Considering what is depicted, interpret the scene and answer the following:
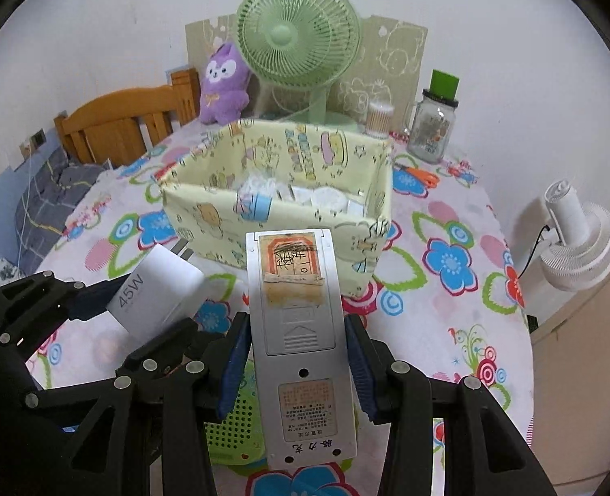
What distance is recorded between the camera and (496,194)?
55.3 centimetres

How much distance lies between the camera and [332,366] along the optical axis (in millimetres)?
103

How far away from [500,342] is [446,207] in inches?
8.61

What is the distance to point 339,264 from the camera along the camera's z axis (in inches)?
7.69

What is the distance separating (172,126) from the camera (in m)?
0.663

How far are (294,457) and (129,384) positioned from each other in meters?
0.078

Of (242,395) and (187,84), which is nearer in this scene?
(242,395)

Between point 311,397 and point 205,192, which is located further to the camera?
point 205,192

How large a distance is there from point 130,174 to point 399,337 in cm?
51.8

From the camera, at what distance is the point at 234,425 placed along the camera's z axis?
14.7 cm

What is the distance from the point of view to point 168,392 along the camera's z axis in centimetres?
5.8

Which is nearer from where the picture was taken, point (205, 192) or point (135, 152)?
point (205, 192)

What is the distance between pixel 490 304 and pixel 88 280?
0.497 m

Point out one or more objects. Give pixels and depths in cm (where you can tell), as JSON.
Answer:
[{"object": "pale yellow cartoon-print fabric box", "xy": [210, 221], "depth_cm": 19.8}, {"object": "grey remote control", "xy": [299, 323], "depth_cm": 10.9}, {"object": "wooden chair", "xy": [121, 125], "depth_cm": 64.4}, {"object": "charger", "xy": [157, 290], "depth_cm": 12.3}, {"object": "white fan", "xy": [579, 242]}, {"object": "green fan", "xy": [297, 44], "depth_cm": 27.8}]

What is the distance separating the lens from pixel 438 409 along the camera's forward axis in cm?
6.1

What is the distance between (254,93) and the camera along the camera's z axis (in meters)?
0.553

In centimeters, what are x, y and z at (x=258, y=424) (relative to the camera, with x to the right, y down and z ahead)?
(-3.4, 13.0, 14.9)

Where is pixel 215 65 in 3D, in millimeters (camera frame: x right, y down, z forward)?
(-206, -431, 444)
